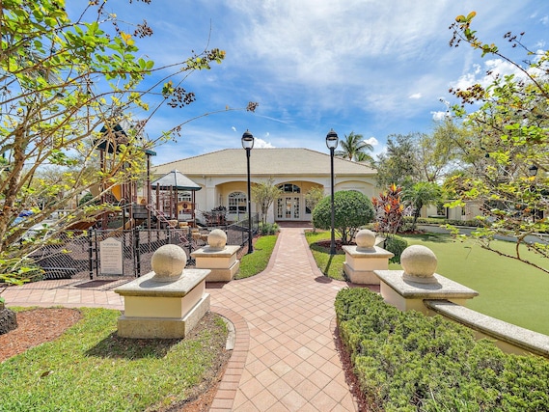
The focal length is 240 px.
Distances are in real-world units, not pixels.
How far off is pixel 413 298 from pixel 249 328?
108 inches

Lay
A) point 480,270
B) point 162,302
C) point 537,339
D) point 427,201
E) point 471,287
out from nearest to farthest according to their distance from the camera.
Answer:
1. point 537,339
2. point 162,302
3. point 471,287
4. point 480,270
5. point 427,201

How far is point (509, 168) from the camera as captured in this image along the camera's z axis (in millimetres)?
3769

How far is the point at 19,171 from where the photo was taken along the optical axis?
2.08 meters

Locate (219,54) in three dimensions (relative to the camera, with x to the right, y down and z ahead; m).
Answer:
(-0.52, -1.46, 2.39)

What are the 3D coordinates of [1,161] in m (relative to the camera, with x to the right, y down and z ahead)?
(-2.53, -0.42, 2.42)

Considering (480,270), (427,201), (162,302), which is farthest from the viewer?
(427,201)

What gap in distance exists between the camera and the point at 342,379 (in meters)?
3.00

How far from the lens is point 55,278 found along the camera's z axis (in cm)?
739

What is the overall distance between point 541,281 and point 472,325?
5818mm

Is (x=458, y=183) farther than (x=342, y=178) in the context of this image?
No

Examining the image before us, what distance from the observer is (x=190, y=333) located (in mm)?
4117

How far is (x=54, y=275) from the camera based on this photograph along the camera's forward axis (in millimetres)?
7467

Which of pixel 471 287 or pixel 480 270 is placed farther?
pixel 480 270

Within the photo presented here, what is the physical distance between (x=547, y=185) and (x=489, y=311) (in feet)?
13.0

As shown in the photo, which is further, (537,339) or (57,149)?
(537,339)

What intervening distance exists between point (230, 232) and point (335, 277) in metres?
5.71

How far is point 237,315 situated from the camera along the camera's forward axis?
190 inches

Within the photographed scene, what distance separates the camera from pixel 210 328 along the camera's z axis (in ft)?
14.0

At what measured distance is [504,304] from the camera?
4924mm

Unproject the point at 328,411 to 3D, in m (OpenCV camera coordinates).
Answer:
(0.58, 2.16, 2.55)

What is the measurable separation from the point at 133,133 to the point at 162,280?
2511mm

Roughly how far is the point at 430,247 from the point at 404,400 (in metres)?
11.3
